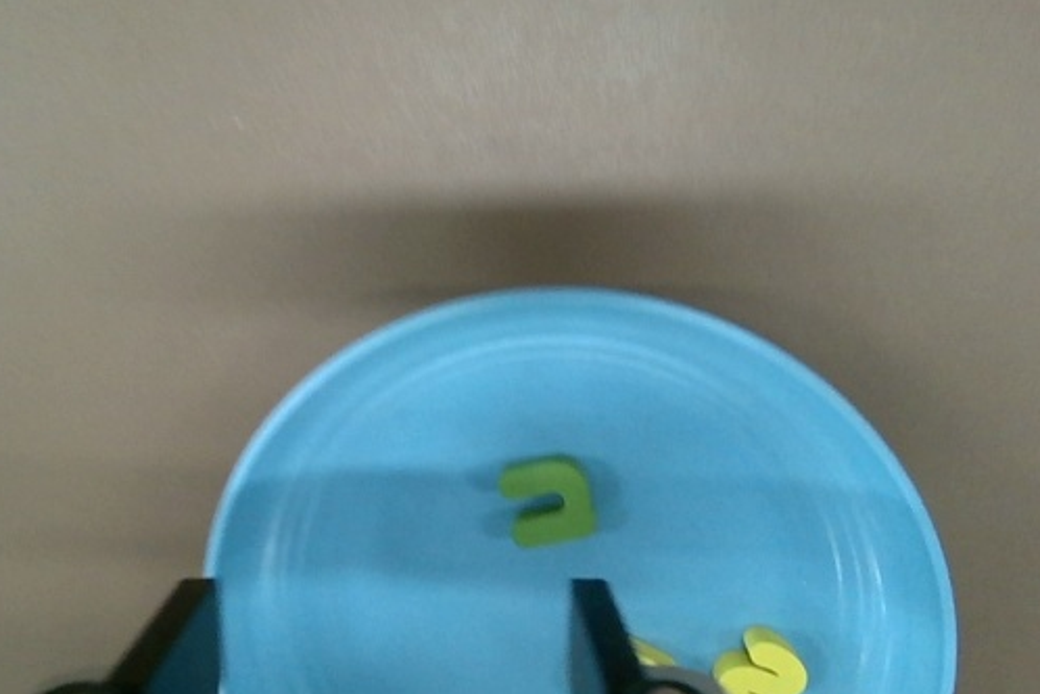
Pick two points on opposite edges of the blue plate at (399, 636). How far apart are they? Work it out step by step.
Physical size ≈ 18.2 cm
Edges: (214, 573), (923, 508)
Apparent size = √((923 - 214)² + (573 - 508)²) = 712 px
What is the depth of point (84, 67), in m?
0.222
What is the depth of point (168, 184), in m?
0.225
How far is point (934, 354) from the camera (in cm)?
21.0
